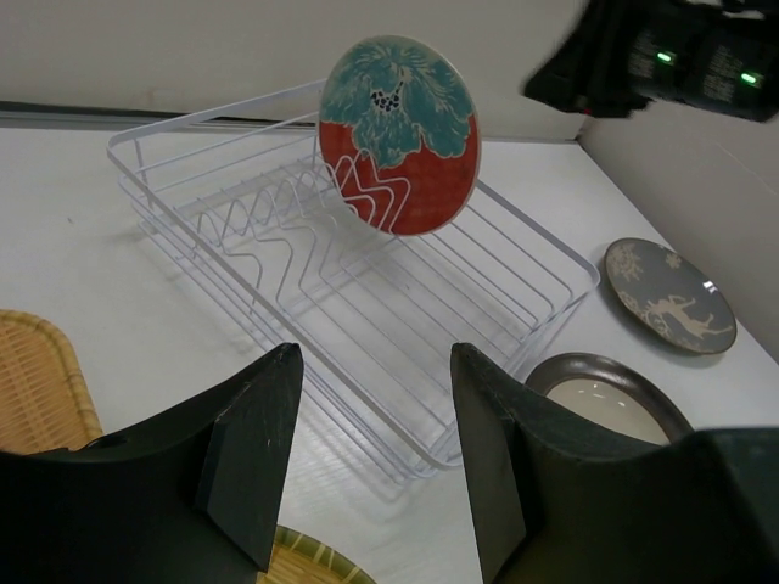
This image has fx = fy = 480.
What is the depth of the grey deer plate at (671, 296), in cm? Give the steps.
Physical size ~ 21.3 cm
Edges: (608, 247), (730, 345)
Size in the image = sqrt((730 - 608)**2 + (345 - 247)**2) = 156 px
Distance = focal length * physical size / size in the image = 480 * 21.3 / 156 = 65.5 cm
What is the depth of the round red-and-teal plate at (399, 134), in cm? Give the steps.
Physical size ~ 20.6 cm
Edges: (399, 37), (399, 235)
Size in the image = 235 - 37 = 198 px
Distance = focal length * physical size / size in the image = 480 * 20.6 / 198 = 49.9 cm
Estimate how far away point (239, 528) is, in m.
0.090
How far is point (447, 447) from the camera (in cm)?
45.3
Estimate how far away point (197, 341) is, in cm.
44.1
